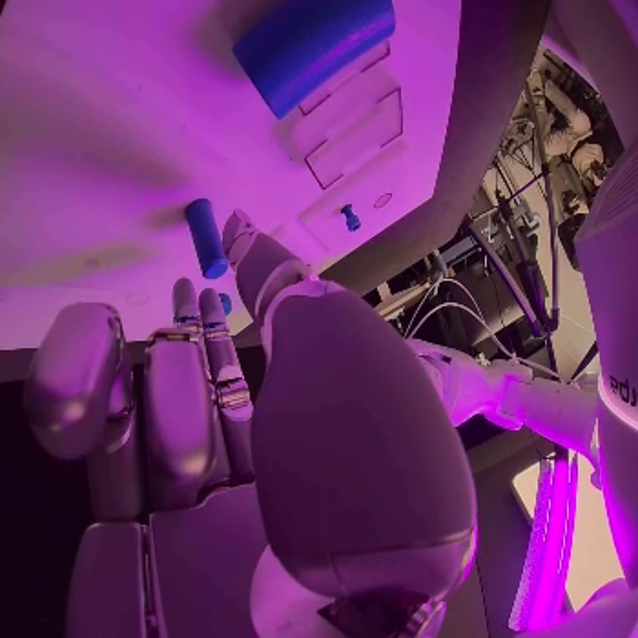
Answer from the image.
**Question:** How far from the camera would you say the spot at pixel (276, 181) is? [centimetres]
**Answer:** 16.8 centimetres

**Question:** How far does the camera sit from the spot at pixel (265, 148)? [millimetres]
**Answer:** 138 millimetres

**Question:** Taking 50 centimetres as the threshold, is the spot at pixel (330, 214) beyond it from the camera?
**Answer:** no

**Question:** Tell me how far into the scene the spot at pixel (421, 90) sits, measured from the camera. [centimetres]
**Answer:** 14.7 centimetres

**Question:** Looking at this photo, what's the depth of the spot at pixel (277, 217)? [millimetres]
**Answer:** 207 millimetres

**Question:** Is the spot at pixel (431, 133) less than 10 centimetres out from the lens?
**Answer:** no

